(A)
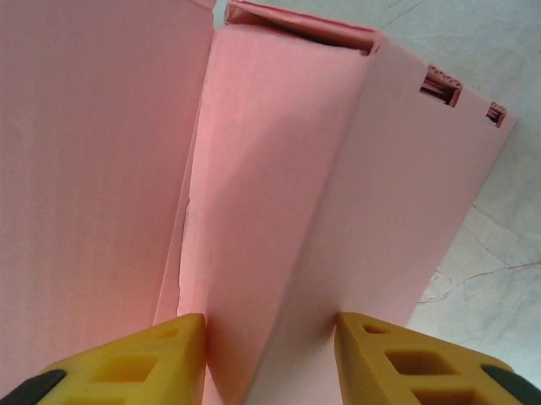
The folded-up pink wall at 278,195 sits three inches from the camera.
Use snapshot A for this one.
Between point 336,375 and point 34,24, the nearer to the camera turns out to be point 34,24.
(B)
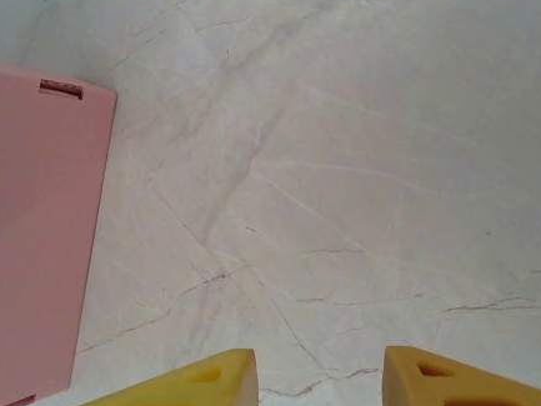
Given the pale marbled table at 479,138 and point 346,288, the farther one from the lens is point 346,288.
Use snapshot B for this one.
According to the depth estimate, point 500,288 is five inches from the camera.
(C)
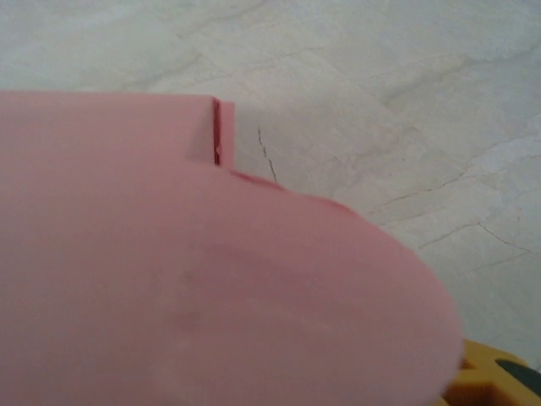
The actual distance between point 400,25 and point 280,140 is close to six inches.
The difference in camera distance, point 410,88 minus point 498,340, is three inches.
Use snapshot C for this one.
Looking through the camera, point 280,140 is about seven inches away.
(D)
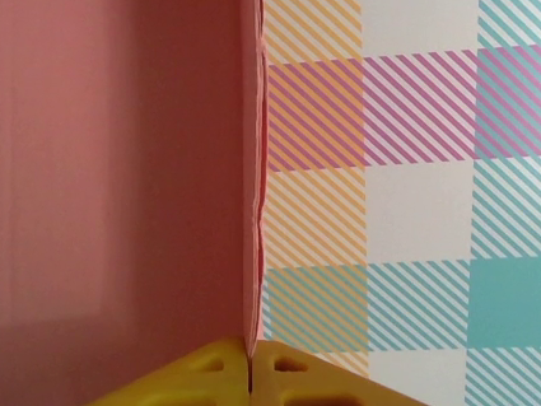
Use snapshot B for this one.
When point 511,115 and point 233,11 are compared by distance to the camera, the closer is point 511,115.
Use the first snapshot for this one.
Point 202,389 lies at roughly three inches from the camera.
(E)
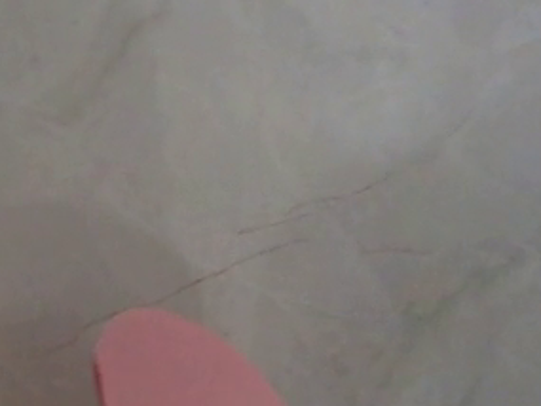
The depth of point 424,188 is nine inches.
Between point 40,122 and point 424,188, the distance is four inches.
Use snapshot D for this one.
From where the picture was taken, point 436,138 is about sixteen inches away.
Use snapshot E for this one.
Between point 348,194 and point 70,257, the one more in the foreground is point 70,257.
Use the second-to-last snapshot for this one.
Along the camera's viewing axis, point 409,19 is fifteen inches out.
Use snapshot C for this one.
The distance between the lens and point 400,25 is ten inches.
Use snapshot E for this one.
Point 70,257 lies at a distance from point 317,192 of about three inches.
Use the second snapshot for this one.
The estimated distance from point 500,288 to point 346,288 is two inches.
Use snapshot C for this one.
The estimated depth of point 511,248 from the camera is six inches.
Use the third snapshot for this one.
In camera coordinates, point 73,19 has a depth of eight inches.
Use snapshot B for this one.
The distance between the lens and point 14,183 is eight inches.
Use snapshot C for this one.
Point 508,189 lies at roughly seven inches from the camera.
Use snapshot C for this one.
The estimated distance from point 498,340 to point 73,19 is twelve inches.
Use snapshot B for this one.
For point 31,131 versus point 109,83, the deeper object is point 109,83.
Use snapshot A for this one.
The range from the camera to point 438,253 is five inches.
